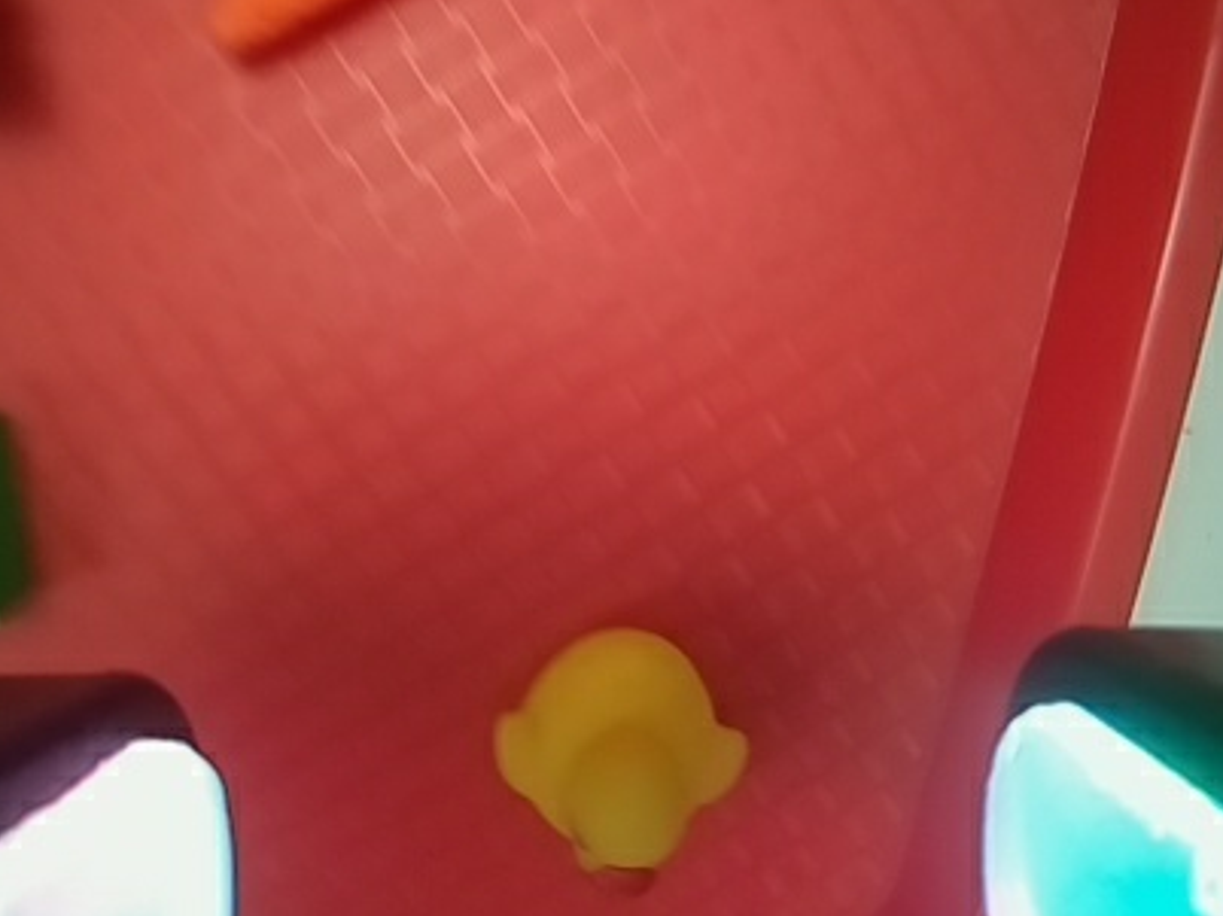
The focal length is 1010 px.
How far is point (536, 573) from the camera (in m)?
0.16
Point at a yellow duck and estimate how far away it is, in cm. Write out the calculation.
Position in the image: (622, 750)
Edges: (548, 822), (698, 672)
Size in the image = √((698 − 548)² + (822 − 672)²) = 212 px
Physical size ≈ 3.1 cm
Depth = focal length × physical size ÷ size in the image = 1010 × 3.1 ÷ 212 = 14.8 cm
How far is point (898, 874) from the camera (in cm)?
16.8
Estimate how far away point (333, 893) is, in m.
0.16
